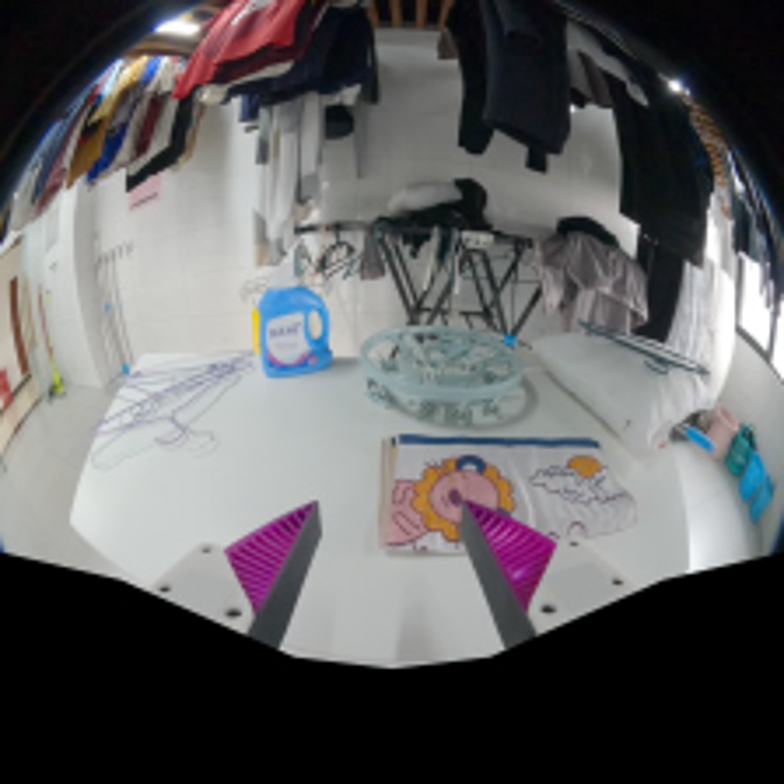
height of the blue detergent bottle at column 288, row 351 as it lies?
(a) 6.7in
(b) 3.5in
(a) 6.7in

